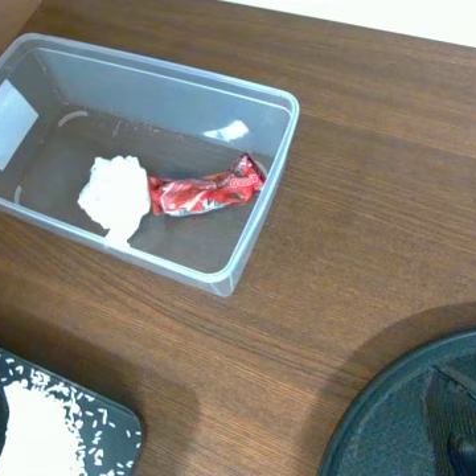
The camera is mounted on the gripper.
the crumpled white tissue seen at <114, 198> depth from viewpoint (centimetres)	44.4
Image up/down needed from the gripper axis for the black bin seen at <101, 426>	down
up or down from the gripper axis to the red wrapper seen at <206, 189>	down
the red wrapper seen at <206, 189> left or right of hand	left
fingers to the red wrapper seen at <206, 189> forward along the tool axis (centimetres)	33.7
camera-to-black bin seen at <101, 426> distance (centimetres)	38.2
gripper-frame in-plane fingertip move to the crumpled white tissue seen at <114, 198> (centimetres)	left 10.8; down 8.6
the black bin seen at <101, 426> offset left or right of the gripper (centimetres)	left 10.4
